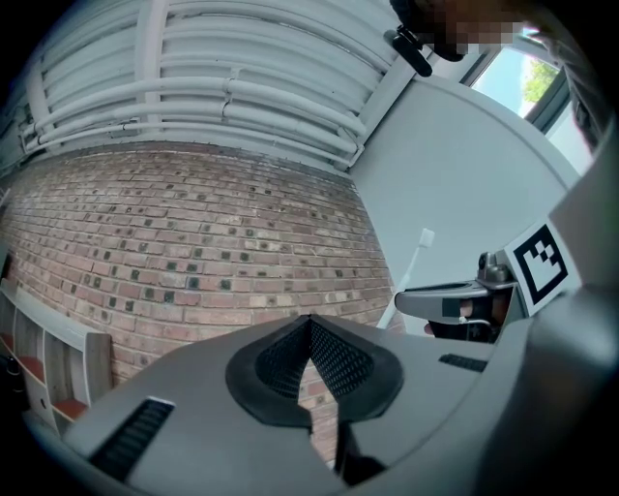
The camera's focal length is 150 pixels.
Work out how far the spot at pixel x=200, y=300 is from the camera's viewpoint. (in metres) Approximately 0.418 metres
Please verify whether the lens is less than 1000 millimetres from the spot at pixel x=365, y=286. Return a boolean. True
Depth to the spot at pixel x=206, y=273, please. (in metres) Approximately 0.468 metres
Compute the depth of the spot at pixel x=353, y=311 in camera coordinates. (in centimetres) Approximately 64.4 centimetres
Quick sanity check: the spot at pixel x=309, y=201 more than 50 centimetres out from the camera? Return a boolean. True
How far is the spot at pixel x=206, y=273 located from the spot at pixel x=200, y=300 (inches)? Approximately 3.9 inches
